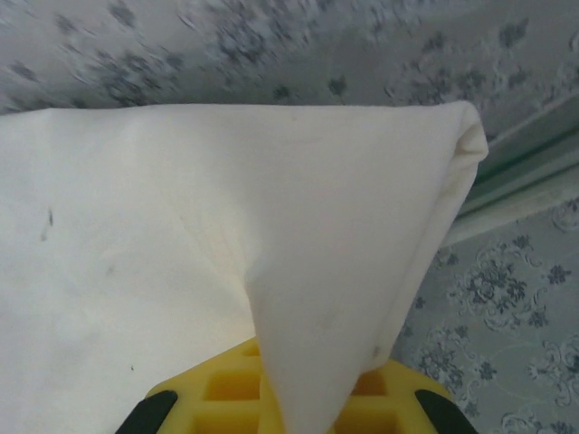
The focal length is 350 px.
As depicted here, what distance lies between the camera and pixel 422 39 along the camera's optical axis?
0.170 meters

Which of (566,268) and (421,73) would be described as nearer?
(421,73)

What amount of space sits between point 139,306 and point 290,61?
5.86 inches

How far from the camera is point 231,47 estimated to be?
0.181 metres

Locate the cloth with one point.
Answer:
(271, 235)

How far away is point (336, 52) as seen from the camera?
0.593 ft

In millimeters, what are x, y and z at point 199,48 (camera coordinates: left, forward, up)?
(48, 183, 88)

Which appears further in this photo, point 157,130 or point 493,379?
point 493,379

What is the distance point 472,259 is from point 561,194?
0.084m

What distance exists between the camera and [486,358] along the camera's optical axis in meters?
0.254

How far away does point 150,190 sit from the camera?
0.515 feet

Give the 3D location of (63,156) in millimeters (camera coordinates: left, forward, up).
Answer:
(112, 173, 30)

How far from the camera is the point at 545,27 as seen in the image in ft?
0.526

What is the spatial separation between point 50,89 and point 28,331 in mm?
146

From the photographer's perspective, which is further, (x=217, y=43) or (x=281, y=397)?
(x=217, y=43)

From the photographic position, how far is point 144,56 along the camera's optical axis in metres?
0.190

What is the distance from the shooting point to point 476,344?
0.265 metres

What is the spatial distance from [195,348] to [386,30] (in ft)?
0.580
